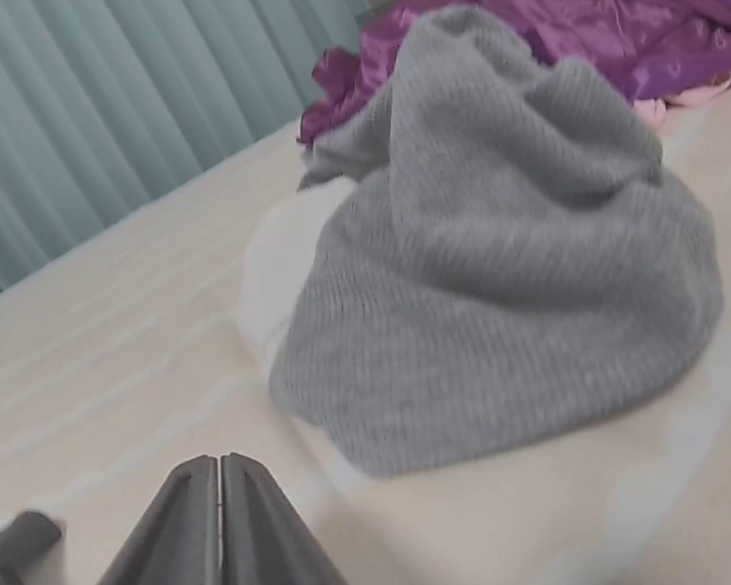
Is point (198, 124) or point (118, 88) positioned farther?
point (198, 124)

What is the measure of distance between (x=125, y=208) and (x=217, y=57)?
1.890 ft

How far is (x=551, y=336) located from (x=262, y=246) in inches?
6.44

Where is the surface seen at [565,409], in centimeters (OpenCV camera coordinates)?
(5.8, 3.3, 12.5)

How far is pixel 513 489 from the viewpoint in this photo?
0.410 ft

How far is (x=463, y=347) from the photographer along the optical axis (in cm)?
14.3

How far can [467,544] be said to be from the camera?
116mm

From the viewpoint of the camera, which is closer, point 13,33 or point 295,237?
point 295,237

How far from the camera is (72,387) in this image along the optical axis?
10.26 inches

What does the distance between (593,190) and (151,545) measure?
6.34 inches

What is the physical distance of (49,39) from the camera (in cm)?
89.1

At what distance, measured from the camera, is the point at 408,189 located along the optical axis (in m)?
0.149

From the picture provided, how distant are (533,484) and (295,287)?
0.460 ft

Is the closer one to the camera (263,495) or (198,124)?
(263,495)

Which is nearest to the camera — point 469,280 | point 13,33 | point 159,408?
point 469,280

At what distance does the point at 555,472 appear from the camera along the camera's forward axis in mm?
125

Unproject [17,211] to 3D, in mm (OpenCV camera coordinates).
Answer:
(-1056, -238, 1010)

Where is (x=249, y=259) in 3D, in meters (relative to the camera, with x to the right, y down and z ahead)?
(-0.066, -0.019, 0.241)

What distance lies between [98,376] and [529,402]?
0.269 m

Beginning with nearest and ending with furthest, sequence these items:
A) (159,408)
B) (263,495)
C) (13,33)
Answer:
(263,495) < (159,408) < (13,33)

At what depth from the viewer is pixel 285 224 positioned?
0.248 m

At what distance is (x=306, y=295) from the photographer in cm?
18.4

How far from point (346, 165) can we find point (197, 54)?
119.5 centimetres
